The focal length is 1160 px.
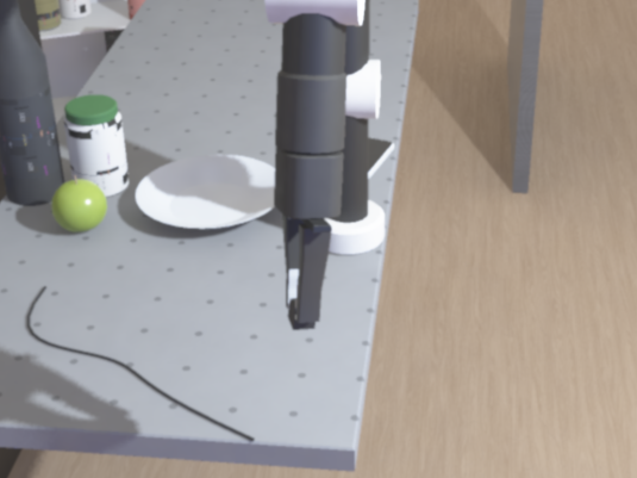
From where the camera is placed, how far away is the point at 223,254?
1.378 m

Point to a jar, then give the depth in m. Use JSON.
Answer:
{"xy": [97, 142], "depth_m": 1.450}

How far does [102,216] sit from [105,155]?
0.297 ft

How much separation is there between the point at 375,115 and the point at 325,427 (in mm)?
366

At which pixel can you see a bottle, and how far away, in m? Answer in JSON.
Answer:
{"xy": [20, 100], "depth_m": 1.409}

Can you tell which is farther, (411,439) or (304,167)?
(411,439)

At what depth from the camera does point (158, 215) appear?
4.687 ft

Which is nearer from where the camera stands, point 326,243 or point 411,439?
point 326,243

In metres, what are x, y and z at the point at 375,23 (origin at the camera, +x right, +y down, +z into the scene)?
(0.099, -0.374, 2.003)

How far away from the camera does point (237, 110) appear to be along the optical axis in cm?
171.6

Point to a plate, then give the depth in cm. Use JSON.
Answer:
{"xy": [207, 191], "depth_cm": 150.1}

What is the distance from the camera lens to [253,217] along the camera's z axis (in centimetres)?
140.1

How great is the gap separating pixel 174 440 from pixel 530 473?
1.221 metres

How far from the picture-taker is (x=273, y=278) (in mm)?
1332

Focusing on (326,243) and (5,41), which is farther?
(5,41)

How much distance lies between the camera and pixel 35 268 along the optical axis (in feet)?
4.462

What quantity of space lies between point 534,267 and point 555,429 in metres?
0.581

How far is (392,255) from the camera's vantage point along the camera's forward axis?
283.0cm

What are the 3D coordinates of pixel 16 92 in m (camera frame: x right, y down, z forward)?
(-0.367, -0.178, 1.403)

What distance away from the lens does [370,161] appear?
5.092 ft
